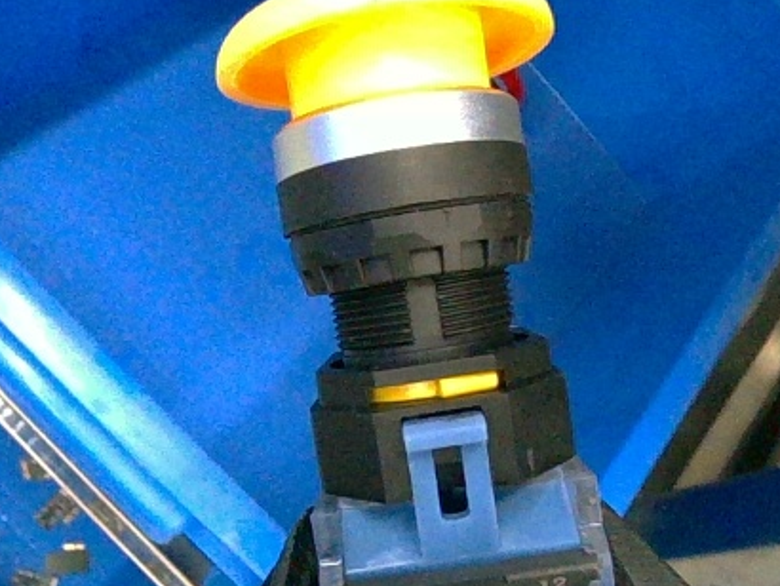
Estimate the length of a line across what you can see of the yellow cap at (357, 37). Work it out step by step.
True size ≈ 3.6 cm
Opposite edges: (218, 60), (548, 6)
Apparent size = √((548 - 218)² + (60 - 6)²) = 334 px
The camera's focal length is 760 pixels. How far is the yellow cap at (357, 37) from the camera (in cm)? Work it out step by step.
Depth = focal length · true size / apparent size = 760 · 3.6 / 334 = 8.2 cm
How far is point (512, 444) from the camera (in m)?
0.078
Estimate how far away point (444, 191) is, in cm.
7.6
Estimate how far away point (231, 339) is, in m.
0.412
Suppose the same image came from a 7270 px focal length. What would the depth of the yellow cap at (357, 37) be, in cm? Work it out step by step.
Depth = focal length · true size / apparent size = 7270 · 3.6 / 334 = 78.4 cm
